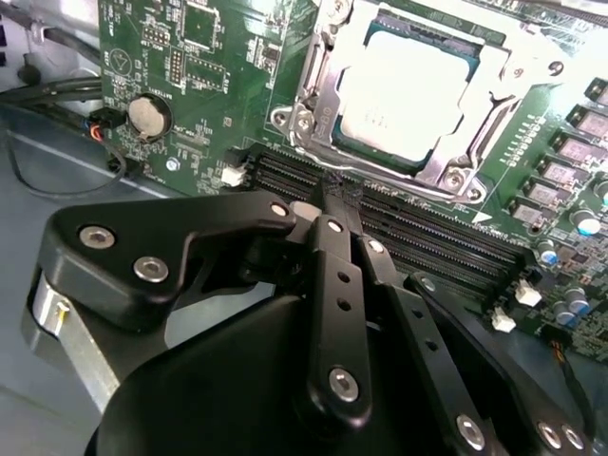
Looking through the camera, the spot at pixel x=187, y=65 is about 0.174m away.
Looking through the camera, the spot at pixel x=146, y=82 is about 0.184m away.
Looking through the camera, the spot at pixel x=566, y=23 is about 0.126m away.
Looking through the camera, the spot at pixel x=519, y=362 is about 0.184m away.
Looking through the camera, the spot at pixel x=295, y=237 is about 0.114m away.
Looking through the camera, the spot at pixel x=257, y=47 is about 0.160m away.
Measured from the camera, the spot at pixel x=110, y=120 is 0.189m away.
